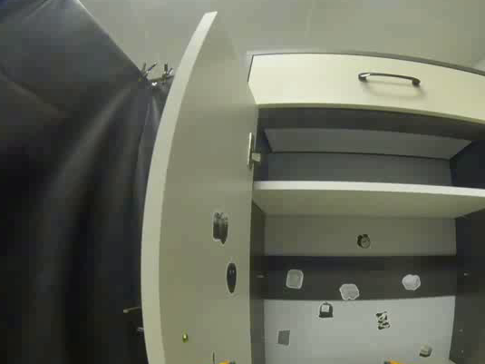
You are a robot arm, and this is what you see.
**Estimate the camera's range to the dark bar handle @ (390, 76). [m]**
Approx. 0.445m

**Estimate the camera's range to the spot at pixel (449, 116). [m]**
Approx. 0.416m

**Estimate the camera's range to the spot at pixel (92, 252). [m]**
Approx. 0.637m

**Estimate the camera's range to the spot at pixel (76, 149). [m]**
Approx. 0.615m

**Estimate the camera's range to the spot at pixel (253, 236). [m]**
Approx. 0.544m

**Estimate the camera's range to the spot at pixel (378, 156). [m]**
Approx. 0.675m

